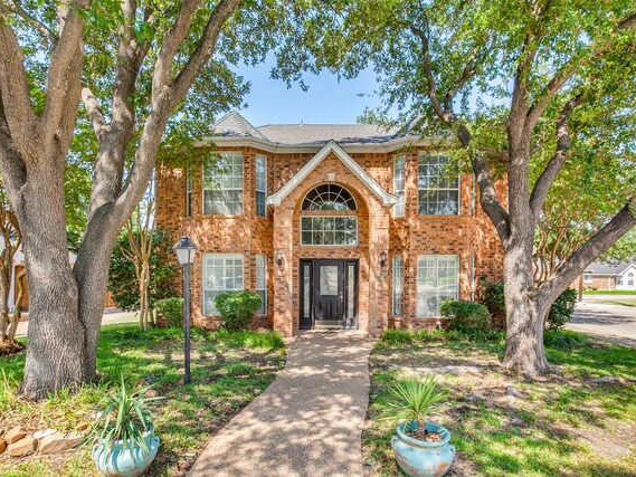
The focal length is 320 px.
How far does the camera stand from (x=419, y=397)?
3779mm

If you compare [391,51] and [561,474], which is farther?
[391,51]

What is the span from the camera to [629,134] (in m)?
7.09

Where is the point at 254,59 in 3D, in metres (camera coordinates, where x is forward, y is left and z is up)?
(9.28, 1.77, 5.05)

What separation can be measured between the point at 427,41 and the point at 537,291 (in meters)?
6.54

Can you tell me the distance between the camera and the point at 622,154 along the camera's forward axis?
759 centimetres

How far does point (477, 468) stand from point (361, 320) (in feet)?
24.8

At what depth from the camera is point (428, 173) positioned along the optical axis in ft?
36.3

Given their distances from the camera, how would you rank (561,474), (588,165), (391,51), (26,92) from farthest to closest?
(391,51) > (588,165) > (26,92) > (561,474)

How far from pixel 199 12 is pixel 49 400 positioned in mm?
6782

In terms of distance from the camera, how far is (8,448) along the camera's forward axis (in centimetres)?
399

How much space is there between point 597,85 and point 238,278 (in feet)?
35.3

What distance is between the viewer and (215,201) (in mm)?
11579

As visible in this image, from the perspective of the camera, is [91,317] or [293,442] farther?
[91,317]

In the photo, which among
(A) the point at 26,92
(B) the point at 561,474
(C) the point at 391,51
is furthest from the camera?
(C) the point at 391,51

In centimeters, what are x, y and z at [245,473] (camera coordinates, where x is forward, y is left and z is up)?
(376, 82, -268)

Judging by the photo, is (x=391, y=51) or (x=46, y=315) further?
(x=391, y=51)

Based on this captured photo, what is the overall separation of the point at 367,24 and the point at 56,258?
783cm

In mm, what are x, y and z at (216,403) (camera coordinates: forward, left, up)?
(5466, 1668, -2740)

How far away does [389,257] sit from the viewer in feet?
37.6

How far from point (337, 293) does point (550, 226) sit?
7536mm

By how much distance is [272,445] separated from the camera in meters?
4.29

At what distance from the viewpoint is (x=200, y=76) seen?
9.84 metres
